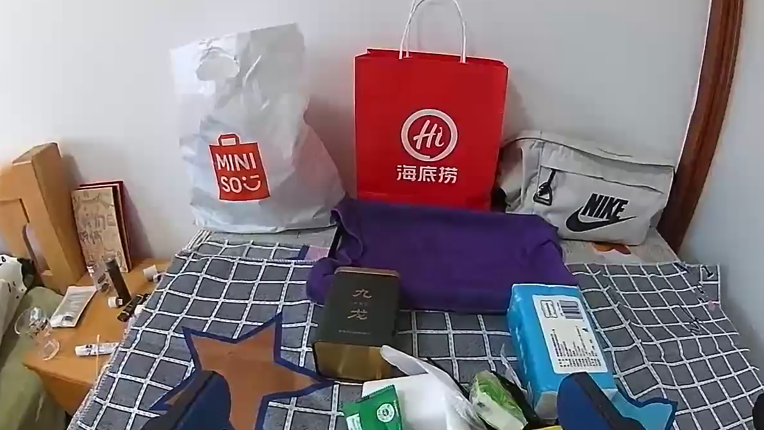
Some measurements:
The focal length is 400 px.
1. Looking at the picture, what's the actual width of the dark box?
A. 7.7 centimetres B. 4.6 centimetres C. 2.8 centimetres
A. 7.7 centimetres
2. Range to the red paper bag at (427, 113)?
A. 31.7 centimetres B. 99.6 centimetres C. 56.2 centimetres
C. 56.2 centimetres
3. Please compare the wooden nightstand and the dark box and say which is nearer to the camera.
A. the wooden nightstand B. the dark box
B. the dark box
